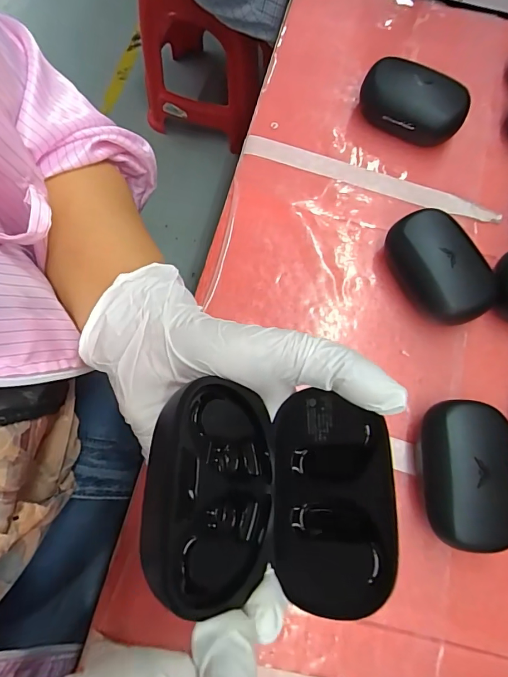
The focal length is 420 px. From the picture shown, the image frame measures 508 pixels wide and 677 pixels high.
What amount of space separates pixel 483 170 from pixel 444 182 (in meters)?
0.04

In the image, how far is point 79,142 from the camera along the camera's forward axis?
24.5 cm

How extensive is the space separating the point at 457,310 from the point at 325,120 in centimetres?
20.2

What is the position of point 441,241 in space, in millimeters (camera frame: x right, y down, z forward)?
(129, -67, 283)

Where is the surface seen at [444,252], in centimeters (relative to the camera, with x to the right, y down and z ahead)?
(13.0, -5.9, 28.0)

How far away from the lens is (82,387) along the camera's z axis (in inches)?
12.28

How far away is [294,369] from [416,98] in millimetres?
269

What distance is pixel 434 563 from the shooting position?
10.27 inches

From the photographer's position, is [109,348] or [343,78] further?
[343,78]

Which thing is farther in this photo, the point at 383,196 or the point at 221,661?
the point at 383,196

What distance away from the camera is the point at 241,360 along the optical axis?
178mm

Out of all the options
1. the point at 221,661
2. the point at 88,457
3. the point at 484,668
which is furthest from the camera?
the point at 88,457

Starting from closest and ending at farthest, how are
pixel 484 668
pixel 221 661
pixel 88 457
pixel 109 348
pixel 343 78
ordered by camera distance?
pixel 221 661 < pixel 109 348 < pixel 484 668 < pixel 88 457 < pixel 343 78

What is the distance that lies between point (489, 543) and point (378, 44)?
1.379ft

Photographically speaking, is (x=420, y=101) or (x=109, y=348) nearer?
(x=109, y=348)

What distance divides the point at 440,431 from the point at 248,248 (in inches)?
7.28

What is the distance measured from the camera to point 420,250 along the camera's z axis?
0.28 meters

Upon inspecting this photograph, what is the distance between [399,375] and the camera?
11.55 inches

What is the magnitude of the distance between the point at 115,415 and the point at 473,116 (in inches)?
15.51

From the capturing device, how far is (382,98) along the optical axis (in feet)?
1.07

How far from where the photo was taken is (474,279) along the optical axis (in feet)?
0.92

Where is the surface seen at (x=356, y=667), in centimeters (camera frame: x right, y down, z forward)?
(5.9, 18.9, 24.4)

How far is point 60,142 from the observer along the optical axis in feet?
0.79
